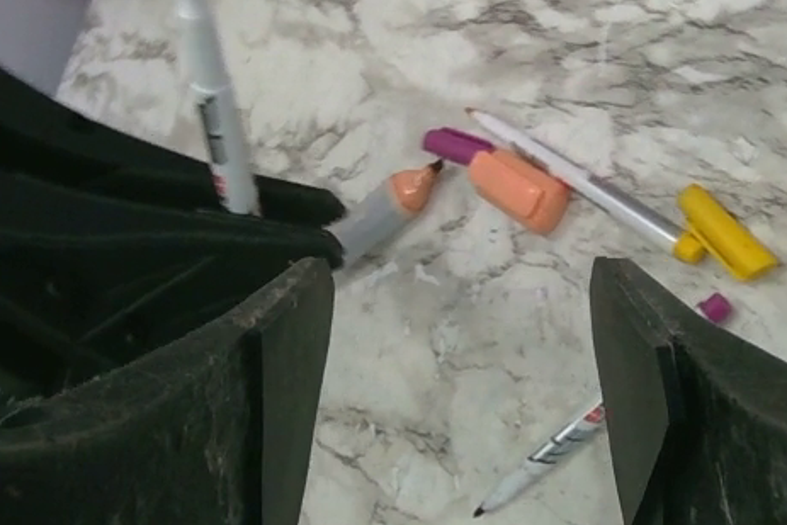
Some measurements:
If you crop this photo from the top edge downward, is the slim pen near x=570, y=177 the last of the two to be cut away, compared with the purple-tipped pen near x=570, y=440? no
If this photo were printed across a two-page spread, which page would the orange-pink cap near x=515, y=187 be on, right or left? right
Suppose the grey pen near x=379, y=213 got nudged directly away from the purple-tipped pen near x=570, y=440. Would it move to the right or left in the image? left
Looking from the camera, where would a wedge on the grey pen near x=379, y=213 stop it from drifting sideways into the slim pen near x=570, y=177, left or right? right
